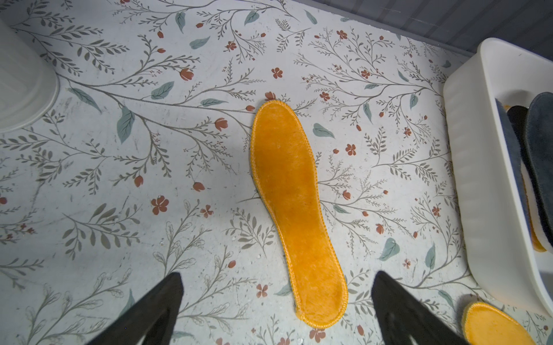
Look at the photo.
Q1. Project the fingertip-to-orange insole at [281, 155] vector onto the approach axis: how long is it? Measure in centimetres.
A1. 16 centimeters

